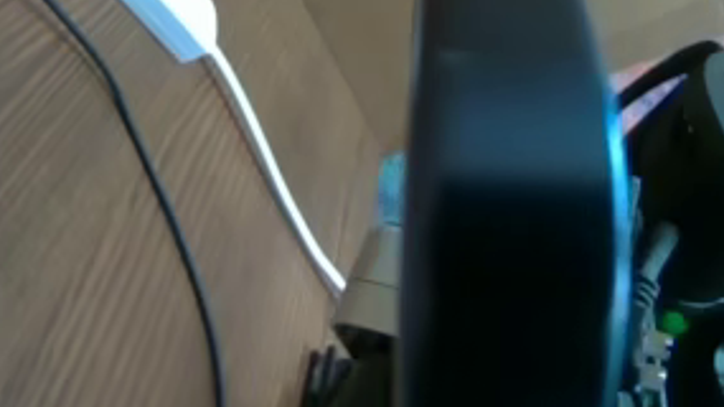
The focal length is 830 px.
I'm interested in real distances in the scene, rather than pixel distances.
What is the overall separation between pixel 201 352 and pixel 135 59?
189 millimetres

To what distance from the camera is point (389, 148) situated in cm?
100.0

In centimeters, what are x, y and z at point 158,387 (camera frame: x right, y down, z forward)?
(-10.5, 9.5, 45.5)

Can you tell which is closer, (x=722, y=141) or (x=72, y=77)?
(x=722, y=141)

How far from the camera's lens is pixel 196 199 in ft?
1.81

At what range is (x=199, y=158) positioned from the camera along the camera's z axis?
1.878 ft

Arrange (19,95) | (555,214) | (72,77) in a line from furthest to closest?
1. (72,77)
2. (19,95)
3. (555,214)

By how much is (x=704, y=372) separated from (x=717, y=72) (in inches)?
4.46

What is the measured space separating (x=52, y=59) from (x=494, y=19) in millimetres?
438

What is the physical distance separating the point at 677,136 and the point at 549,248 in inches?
7.52

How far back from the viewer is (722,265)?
0.755 ft

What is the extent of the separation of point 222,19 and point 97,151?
9.93 inches

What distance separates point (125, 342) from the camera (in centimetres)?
44.2

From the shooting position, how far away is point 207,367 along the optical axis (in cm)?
50.4

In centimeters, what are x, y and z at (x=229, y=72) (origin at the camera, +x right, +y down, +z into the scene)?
(-10.0, -10.2, 63.6)

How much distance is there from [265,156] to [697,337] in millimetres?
432

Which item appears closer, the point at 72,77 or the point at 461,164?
the point at 461,164

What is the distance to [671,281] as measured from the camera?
240 mm

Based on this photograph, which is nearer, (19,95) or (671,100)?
(671,100)

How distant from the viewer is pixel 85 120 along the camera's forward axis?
1.527 ft

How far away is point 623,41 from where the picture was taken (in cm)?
91.0

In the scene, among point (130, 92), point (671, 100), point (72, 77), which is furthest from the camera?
point (130, 92)

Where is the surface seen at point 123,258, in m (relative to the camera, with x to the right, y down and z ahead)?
(-0.127, 0.028, 0.461)
